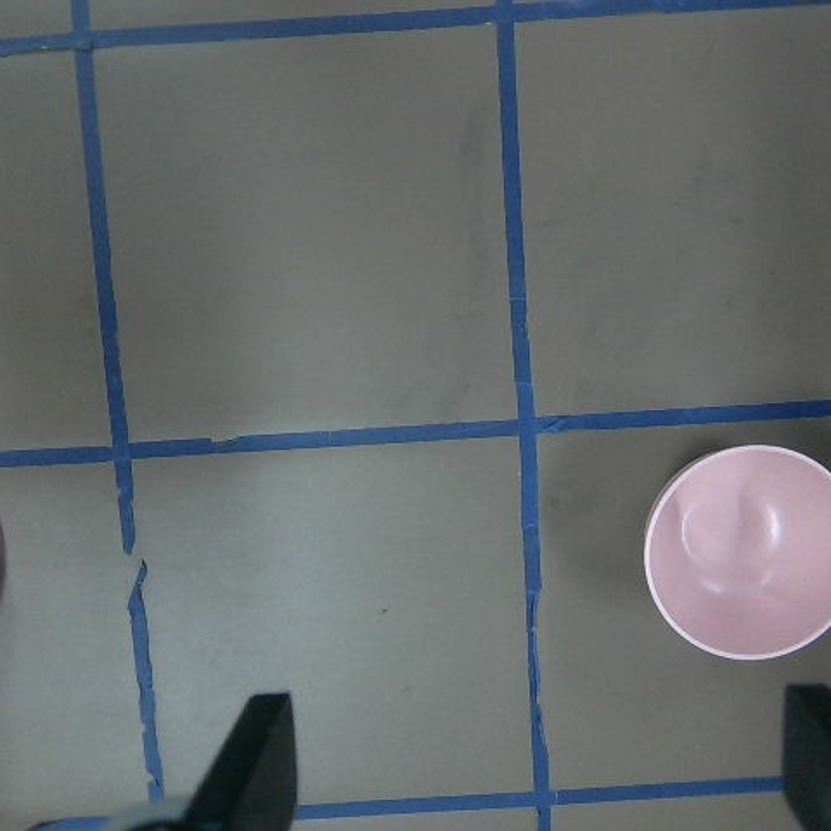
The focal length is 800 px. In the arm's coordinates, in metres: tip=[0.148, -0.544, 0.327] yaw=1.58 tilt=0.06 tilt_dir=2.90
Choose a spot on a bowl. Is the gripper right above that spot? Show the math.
Bowl: pixel (753, 541)
Going straight down, the gripper lands at: (491, 490)
Offset right in the picture ≈ 0.157 m
Offset up in the picture ≈ -0.034 m
Picture right, in the arm's axes = (cos(yaw), sin(yaw)) = (cos(1.58), sin(1.58)) = (-0.009, 1.000)
Picture up, in the arm's axes = (-sin(yaw), cos(yaw)) = (-1.000, -0.009)
Move = offset right × picture right + offset up × picture up = 0.157 × (-0.009, 1.000) + (-0.034) × (-1.000, -0.009) = (0.033, 0.157) m
New position = tip + move = (0.148, -0.544) + (0.033, 0.157) = (0.181, -0.387) m
Length of the move = √(0.033² + 0.157²) = 0.160 m
Lined up (within 0.02 m)? 0.160 ≥ 0.02, so no
